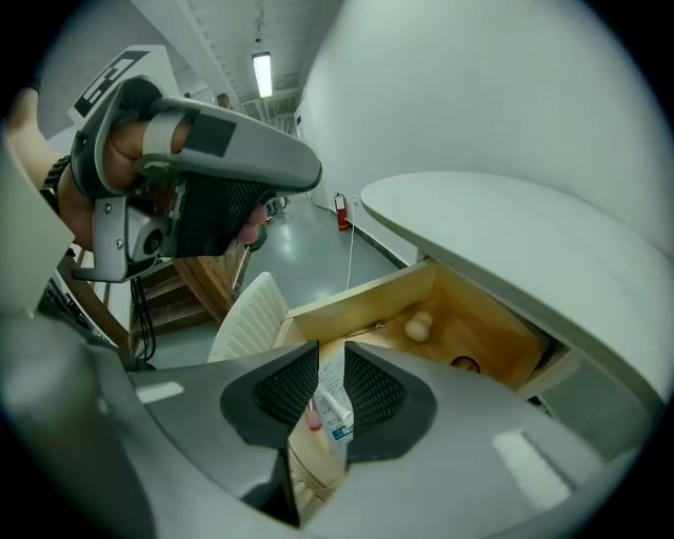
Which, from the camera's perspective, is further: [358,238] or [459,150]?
[358,238]

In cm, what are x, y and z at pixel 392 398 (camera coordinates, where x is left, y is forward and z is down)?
(-2.8, 5.9, 6.2)

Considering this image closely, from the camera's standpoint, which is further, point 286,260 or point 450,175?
point 286,260

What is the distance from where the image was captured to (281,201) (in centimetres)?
355.3

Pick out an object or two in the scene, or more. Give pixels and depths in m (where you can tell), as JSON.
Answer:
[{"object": "small white tube", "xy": [334, 405]}, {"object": "open wooden drawer", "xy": [363, 299], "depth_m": 0.251}]

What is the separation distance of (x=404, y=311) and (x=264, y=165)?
0.319 metres

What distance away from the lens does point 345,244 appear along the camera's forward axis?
168.6cm

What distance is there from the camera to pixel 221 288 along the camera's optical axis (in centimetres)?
82.8

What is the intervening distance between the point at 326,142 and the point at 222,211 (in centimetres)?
222.5

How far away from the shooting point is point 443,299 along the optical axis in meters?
0.275

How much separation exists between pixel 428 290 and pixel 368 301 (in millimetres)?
135

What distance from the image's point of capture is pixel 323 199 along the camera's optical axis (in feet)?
9.110

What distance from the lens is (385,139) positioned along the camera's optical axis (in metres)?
0.807

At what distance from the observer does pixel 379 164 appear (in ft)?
3.218

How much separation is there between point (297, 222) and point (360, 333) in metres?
2.553

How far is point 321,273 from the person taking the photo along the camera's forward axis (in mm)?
1373

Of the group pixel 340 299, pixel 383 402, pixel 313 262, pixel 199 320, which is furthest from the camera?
pixel 313 262

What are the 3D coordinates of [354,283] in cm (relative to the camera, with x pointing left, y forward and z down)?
(-16.3, 118.1, 13.6)
